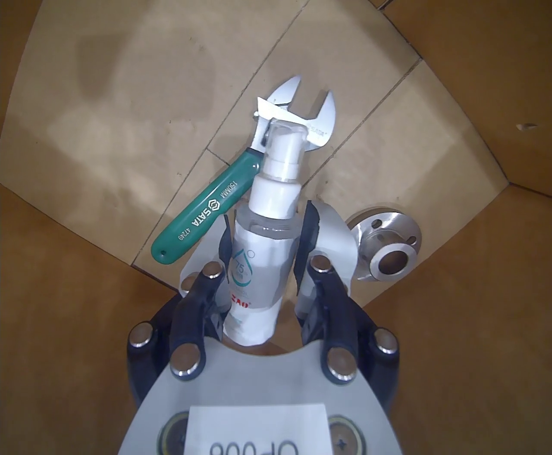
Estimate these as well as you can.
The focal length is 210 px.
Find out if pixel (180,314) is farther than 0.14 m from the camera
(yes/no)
no
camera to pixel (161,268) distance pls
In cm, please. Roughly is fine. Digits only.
16
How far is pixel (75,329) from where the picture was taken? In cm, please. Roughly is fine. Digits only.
11
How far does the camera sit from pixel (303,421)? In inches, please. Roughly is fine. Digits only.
2
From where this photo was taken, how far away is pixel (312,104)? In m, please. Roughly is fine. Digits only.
0.11
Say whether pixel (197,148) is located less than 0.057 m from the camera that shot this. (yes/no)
no
